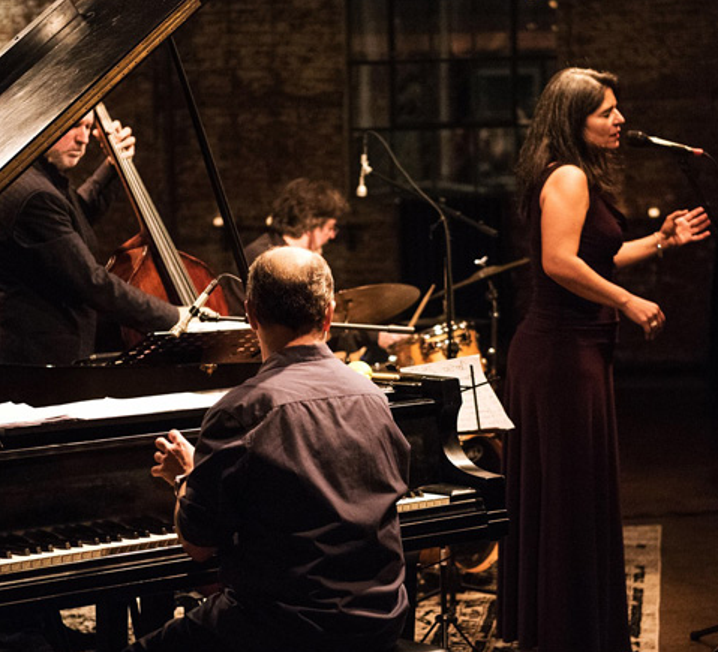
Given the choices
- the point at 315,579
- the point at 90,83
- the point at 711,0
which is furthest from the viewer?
the point at 711,0

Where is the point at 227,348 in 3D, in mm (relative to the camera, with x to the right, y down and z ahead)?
(-335, 57, 3584)

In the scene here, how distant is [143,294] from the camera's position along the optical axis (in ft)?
13.4

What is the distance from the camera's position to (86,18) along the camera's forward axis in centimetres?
356

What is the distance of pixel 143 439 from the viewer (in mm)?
2995

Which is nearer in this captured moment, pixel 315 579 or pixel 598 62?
pixel 315 579

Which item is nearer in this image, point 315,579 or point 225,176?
point 315,579

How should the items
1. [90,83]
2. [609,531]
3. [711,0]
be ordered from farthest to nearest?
[711,0]
[609,531]
[90,83]

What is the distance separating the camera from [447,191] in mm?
12329

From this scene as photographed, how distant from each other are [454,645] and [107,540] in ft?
6.89

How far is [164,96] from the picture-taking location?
12038 mm

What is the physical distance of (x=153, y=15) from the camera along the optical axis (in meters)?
3.32

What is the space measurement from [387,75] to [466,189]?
1228 mm

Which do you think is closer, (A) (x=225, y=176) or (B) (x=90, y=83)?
(B) (x=90, y=83)

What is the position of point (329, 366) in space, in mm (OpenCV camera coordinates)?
(-57, 77, 2680)

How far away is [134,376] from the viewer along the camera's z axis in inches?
134

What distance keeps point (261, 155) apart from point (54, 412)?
9.30 meters

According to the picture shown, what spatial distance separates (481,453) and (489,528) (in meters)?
2.43

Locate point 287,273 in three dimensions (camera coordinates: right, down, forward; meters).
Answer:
(-0.13, -0.10, 2.64)

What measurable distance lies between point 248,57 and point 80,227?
7.83 meters

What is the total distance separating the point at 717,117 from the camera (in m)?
11.8

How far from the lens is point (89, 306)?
4.30m

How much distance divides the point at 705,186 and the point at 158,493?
9.54 meters
